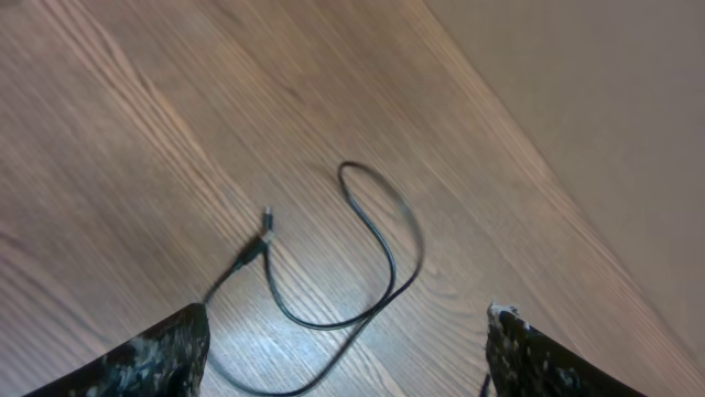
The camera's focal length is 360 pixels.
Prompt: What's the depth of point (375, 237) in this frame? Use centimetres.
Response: 40.6 cm.

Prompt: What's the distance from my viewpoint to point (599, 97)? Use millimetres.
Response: 429 mm.

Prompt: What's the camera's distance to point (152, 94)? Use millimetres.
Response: 353 mm.

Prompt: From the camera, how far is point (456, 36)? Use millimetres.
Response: 513 mm.

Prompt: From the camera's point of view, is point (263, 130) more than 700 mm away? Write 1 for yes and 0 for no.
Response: 0

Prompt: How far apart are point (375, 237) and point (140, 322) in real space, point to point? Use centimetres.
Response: 24.0 cm.

